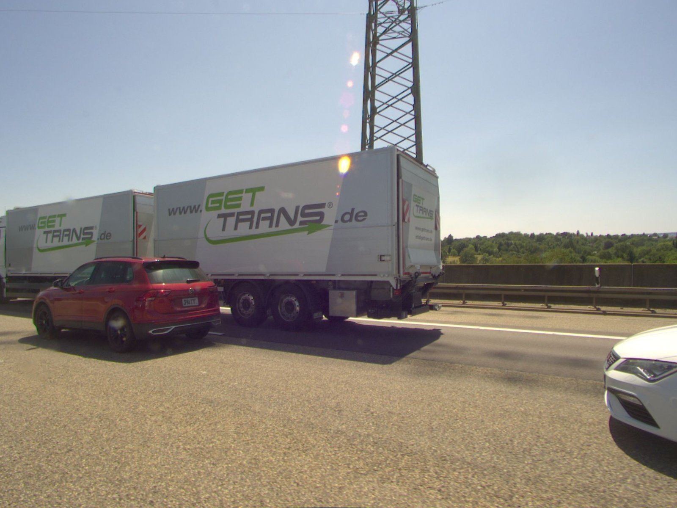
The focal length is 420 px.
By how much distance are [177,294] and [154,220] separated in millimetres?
5408

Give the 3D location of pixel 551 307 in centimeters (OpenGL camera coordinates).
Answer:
(691, -166, -1368)

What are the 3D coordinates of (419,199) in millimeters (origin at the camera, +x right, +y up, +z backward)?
(1737, 1126, -9029)

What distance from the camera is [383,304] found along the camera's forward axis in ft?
27.9

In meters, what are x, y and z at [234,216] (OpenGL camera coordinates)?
(-2.51, 0.87, -9.96)

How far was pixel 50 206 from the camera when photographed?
47.7 feet

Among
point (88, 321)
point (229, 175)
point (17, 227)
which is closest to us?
point (88, 321)

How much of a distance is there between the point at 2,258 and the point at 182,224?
1096 centimetres

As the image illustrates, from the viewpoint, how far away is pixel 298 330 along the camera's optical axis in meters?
9.37

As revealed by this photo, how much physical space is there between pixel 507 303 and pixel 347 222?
27.8 ft

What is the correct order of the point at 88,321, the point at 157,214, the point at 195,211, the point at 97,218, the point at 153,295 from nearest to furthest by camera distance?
the point at 153,295 → the point at 88,321 → the point at 195,211 → the point at 157,214 → the point at 97,218

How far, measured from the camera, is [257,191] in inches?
385

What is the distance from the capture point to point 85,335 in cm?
876

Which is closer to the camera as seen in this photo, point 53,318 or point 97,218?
point 53,318

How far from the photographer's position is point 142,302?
6.75 meters

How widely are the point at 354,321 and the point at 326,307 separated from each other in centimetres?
87

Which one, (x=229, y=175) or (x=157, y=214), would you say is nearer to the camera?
(x=229, y=175)

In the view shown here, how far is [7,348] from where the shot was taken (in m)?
7.42

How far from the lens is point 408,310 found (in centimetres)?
861

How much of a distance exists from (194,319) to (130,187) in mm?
7079

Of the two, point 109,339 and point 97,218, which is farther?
point 97,218

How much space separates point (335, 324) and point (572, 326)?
584 cm

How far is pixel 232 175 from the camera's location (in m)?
10.1
